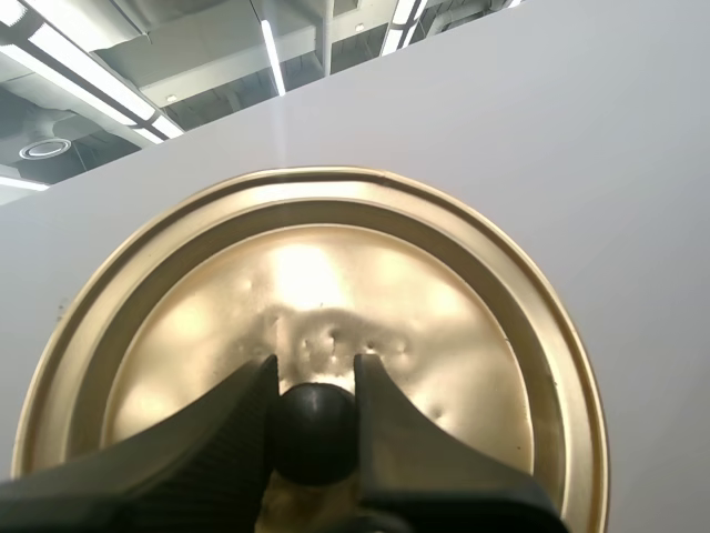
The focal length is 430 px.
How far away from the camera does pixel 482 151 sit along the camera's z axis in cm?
35.9

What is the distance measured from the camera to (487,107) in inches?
14.81

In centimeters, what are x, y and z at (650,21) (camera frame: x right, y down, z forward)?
(27.7, -22.8, 40.9)

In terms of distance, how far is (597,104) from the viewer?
0.373 m

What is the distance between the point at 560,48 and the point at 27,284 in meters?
0.485

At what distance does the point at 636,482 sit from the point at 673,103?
31.1 centimetres

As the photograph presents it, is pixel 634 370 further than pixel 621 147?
No

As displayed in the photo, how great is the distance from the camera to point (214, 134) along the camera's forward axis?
36.3cm

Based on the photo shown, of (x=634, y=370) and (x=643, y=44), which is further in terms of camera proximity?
(x=643, y=44)

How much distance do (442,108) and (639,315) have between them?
0.225 metres

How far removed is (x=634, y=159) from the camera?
34.9 centimetres

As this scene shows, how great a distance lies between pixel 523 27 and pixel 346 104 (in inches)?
7.55

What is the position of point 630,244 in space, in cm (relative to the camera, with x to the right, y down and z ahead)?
(20.0, -1.1, 31.8)

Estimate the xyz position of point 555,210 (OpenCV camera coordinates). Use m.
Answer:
(0.150, -0.039, 0.332)

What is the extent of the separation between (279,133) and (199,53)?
1.813m

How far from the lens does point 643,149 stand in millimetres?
353

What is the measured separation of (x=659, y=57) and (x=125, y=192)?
1.571 feet

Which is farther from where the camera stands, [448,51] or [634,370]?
[448,51]

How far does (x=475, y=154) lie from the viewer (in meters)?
0.357

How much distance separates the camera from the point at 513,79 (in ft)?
1.271

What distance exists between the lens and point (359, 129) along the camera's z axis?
1.212 feet
